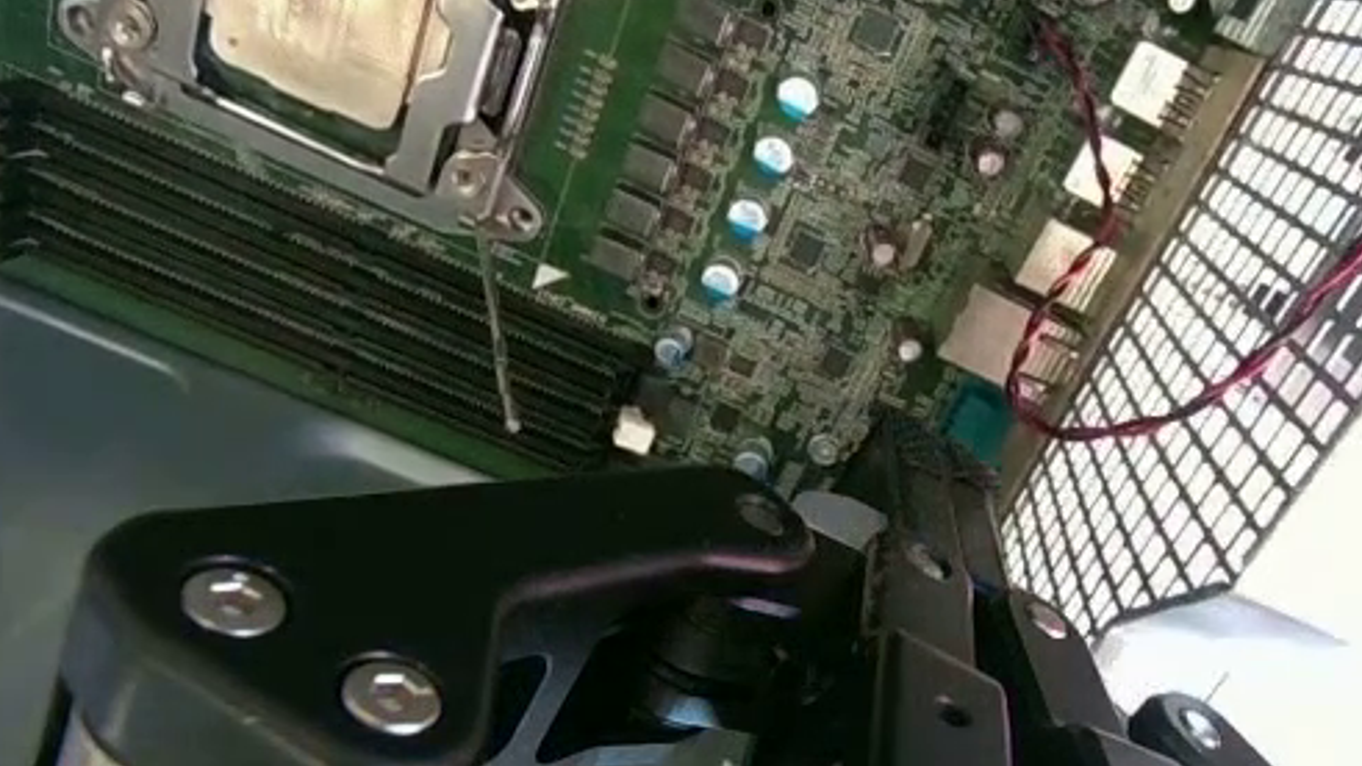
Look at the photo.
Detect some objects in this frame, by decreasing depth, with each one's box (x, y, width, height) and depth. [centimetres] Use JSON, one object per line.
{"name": "blue and white capacitor", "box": [732, 439, 42, 41], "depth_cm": 25.6}
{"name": "blue and white capacitor", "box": [652, 325, 41, 47], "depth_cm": 24.3}
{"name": "blue and white capacitor", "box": [699, 258, 44, 45], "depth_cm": 23.5}
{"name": "blue and white capacitor", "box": [727, 197, 41, 44], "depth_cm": 22.8}
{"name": "blue and white capacitor", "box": [752, 136, 44, 42], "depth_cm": 22.2}
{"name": "blue and white capacitor", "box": [774, 75, 47, 47], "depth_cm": 21.7}

